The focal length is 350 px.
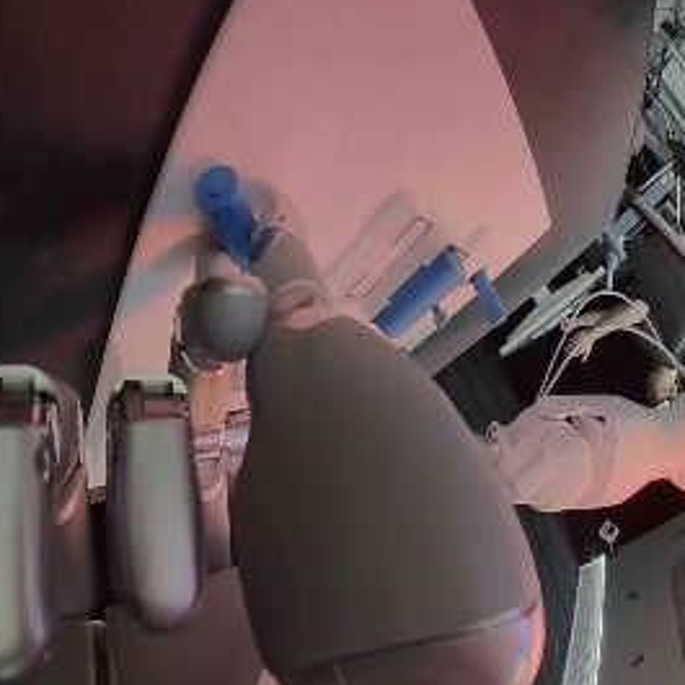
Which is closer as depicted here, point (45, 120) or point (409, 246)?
point (45, 120)

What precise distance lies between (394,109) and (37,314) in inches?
5.93

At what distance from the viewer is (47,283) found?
9.2cm

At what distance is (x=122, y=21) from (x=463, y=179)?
6.87 inches

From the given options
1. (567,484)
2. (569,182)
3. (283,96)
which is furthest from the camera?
(567,484)

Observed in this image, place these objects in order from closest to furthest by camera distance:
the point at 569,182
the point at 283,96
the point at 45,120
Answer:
1. the point at 45,120
2. the point at 283,96
3. the point at 569,182

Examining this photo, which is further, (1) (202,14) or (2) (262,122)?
(2) (262,122)

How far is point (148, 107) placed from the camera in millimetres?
75

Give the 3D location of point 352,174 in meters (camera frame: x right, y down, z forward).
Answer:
(0.005, -0.055, 0.138)

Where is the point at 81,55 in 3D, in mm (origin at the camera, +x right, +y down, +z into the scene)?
(-57, -54, 54)

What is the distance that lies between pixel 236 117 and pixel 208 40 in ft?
0.071

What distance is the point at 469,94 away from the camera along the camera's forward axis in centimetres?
13.5

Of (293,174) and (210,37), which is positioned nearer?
(210,37)

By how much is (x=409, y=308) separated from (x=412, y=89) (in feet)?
0.368

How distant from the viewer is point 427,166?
0.523 feet

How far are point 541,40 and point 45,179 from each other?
0.203 meters

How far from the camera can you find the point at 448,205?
197 millimetres

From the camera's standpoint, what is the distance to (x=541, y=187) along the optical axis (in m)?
0.261

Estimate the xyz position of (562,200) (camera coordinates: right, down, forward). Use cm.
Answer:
(23.1, -11.7, 31.7)

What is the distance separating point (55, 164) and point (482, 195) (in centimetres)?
22.2

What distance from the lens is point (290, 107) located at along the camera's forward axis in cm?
9.9

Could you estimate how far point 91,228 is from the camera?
9.0cm

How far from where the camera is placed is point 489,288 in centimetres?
29.7
